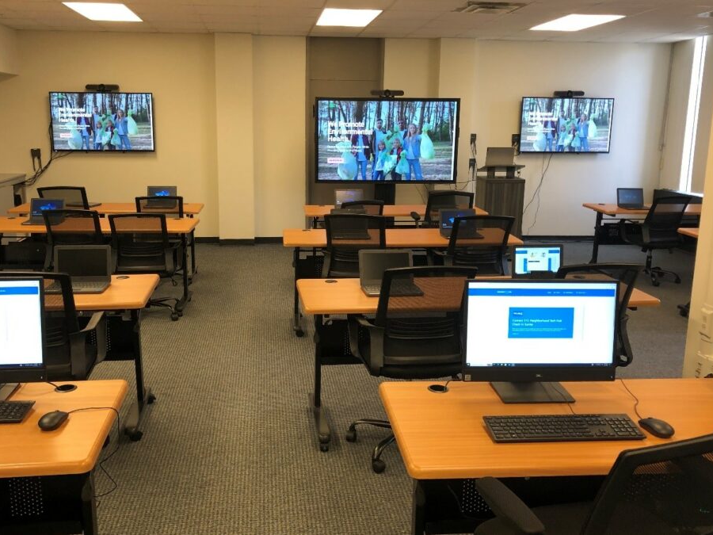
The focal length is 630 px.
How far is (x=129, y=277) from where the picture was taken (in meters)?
3.94

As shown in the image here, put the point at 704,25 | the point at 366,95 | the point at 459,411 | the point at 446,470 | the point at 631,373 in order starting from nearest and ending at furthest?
the point at 446,470 → the point at 459,411 → the point at 631,373 → the point at 704,25 → the point at 366,95

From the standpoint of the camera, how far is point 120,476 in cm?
306

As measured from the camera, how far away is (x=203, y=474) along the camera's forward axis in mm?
3085

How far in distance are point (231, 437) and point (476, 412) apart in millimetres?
1739

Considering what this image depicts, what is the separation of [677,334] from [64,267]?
4822mm

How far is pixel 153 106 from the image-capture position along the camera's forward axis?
27.3 feet

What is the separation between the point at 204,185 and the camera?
8.63 metres

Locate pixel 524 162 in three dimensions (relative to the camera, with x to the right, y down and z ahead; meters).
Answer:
(2.38, -1.48, 9.04)

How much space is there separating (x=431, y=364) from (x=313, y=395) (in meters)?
1.03

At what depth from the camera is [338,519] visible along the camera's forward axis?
9.07 feet

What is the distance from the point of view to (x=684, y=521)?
5.09 ft

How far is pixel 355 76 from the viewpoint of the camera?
879 cm

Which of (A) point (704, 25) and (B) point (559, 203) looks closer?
(A) point (704, 25)

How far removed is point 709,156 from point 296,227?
5.88 m

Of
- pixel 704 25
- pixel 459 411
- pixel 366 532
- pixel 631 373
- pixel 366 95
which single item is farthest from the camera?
pixel 366 95

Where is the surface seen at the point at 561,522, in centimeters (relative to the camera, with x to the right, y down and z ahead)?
(62, 77, 194)

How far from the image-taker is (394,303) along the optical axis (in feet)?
10.1

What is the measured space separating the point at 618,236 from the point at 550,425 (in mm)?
6939

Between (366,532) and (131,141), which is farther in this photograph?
(131,141)

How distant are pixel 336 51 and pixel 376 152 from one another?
1596 millimetres

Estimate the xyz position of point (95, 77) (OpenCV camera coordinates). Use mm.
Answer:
(-3394, -2472, 8140)

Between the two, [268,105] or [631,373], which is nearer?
[631,373]
